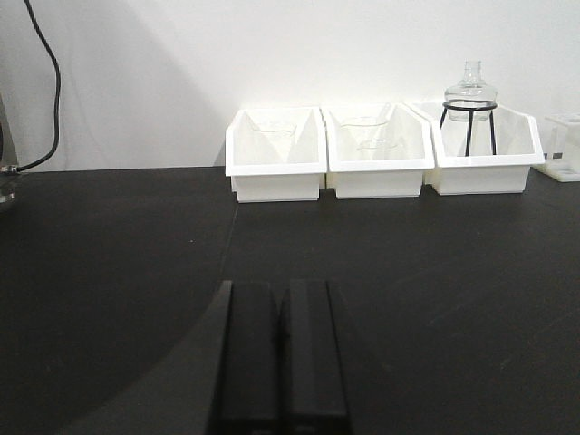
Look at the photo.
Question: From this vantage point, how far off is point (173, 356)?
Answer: Roughly 84 millimeters from the viewpoint.

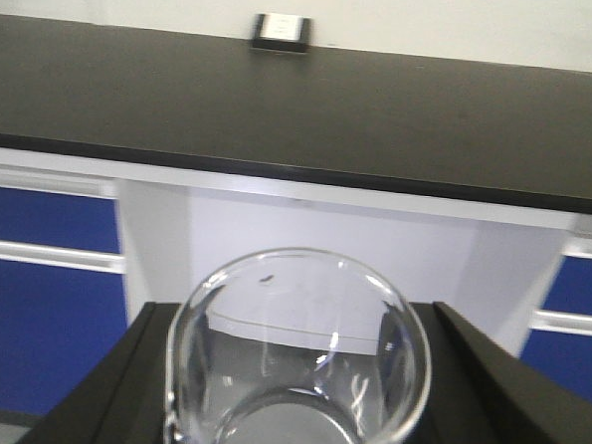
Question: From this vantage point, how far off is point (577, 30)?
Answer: Roughly 1222 millimeters from the viewpoint.

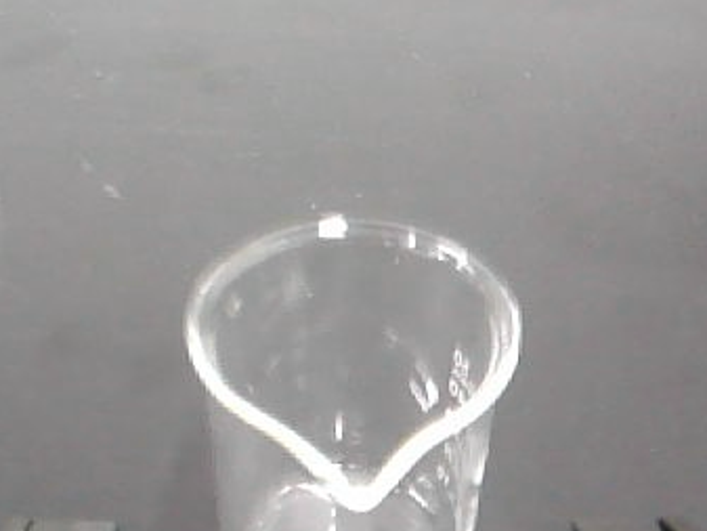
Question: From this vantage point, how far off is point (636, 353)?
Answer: Roughly 235 millimeters from the viewpoint.

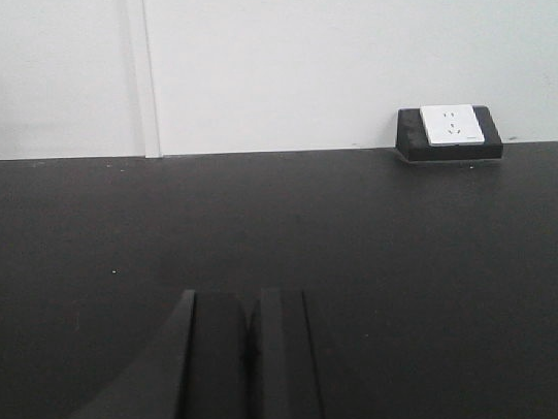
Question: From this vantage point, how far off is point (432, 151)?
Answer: Roughly 812 millimeters from the viewpoint.

